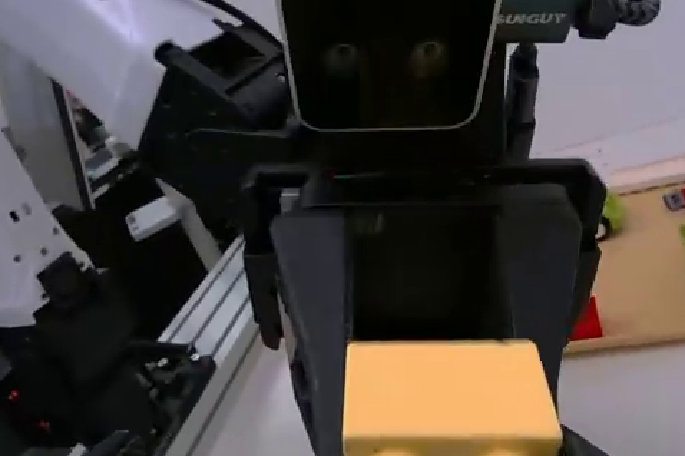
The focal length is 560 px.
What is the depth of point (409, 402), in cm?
8.8
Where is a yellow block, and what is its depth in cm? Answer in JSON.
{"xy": [452, 389], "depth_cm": 9.0}
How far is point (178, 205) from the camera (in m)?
1.19
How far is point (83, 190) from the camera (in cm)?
81.9
